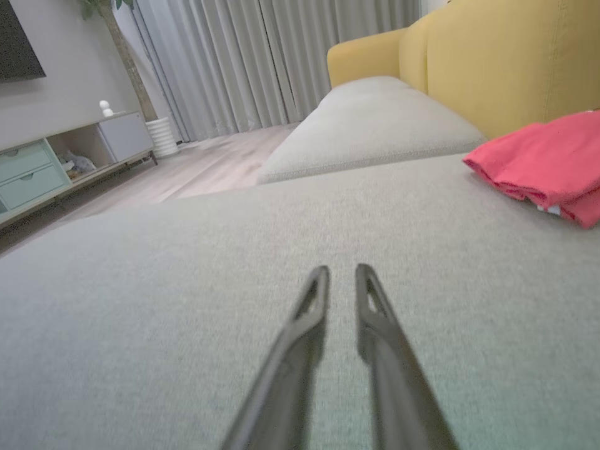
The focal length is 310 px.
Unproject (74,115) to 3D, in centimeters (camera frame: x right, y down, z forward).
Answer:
(-184.2, -89.3, 277.2)

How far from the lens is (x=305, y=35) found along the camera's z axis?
3.40 meters

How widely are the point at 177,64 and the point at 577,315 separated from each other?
4.35 metres

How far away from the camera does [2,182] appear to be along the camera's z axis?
1893mm

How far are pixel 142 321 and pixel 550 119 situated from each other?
0.69 m

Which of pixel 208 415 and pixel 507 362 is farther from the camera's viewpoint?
pixel 208 415

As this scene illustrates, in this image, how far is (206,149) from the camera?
10.886 ft

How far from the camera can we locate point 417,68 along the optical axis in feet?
5.27

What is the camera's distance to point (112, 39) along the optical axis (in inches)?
128.26

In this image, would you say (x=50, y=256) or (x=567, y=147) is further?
(x=50, y=256)

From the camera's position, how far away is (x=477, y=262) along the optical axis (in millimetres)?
208

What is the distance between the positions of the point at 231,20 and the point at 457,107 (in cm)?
328.3

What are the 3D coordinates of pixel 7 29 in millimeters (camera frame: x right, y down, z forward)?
(-1968, -1319, 2271)

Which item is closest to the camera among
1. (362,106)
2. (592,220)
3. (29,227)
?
(592,220)

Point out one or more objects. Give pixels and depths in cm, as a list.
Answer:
- low media cabinet (19,174): 198.4 cm
- garment (594,162): 21.6 cm

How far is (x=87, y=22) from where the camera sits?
3026 mm

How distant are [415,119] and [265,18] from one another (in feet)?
10.81

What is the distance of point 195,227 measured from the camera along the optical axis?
386 millimetres
